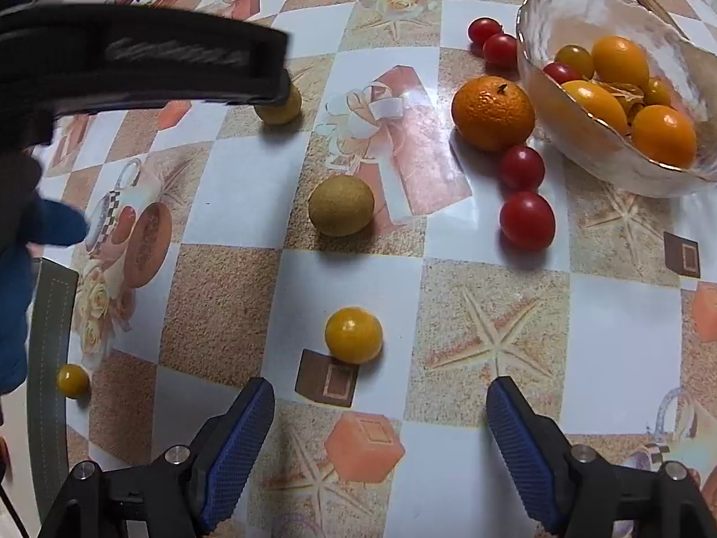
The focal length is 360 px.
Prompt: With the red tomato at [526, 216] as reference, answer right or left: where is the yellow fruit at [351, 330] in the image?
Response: left

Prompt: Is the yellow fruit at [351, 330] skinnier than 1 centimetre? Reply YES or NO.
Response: NO

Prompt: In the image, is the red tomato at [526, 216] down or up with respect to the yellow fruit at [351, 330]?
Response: up

